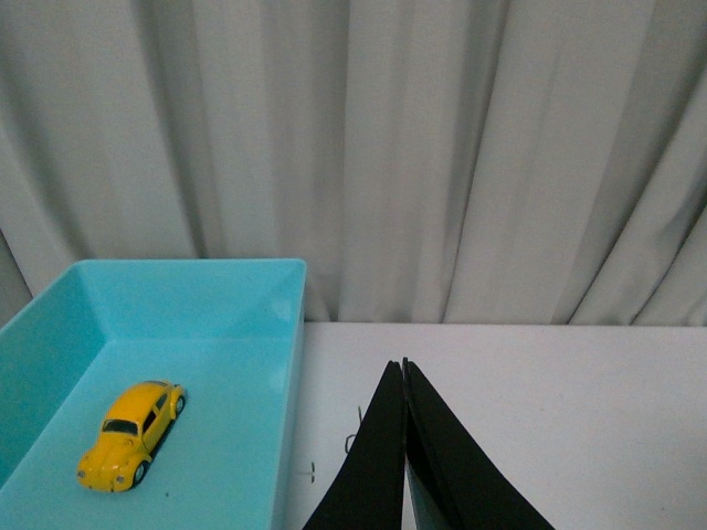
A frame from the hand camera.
Query: Is the point at 189,144 located more distant from the camera compared to the point at 418,34?
Result: yes
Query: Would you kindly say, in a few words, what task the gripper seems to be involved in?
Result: Possibly moving a toy into or out of a container
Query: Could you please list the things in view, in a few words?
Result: Yellow toy car, turquoise box, white table, grey curtain, black gripper
Query: What's the spatial distance between the point at 549,255 and the point at 571,57? Roughly is fine.
Result: 20 cm
Query: Is the point at 571,57 nearer to the point the photo was taken from than the point at 549,255?
Result: yes
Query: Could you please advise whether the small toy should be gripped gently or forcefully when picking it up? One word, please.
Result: Gently
Query: I'm wondering how far the white table at 574,399 is from the point at 29,97. Roughly is fine.
Result: 60 cm
